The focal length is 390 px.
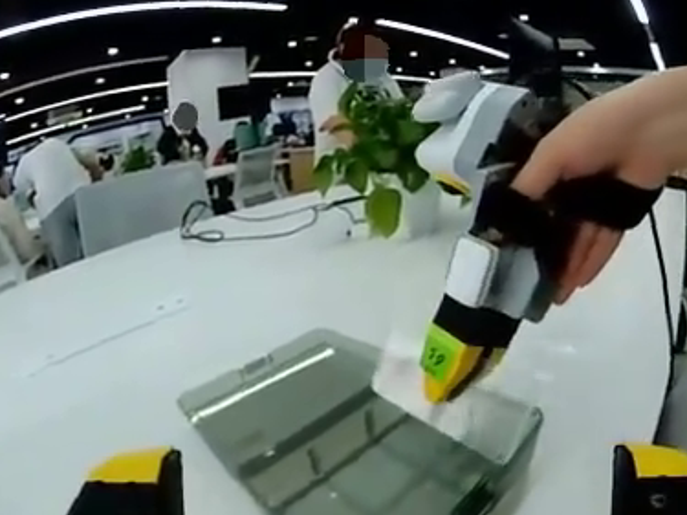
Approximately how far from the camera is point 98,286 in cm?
67.6

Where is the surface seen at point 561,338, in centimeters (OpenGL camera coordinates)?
(23.0, -8.4, -35.8)

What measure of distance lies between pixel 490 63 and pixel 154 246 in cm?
612.5

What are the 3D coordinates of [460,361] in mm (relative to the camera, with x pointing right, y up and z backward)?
(58, -52, -183)

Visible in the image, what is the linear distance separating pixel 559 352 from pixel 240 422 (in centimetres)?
30.3

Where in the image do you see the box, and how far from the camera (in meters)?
(332, 477), 0.234 meters

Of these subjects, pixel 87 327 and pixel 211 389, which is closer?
pixel 211 389

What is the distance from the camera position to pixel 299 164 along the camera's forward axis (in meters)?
4.506

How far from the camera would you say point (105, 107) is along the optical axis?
5.220m

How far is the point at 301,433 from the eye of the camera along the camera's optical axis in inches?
9.07

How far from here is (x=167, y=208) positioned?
1150 millimetres

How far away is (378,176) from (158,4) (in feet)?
14.015

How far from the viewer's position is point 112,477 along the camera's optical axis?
7.6 cm

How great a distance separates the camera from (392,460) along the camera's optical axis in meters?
0.243

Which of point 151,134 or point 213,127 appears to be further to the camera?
point 151,134

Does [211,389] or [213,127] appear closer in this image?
[211,389]

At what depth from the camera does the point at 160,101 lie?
5611 mm

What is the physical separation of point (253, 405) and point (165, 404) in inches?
4.51
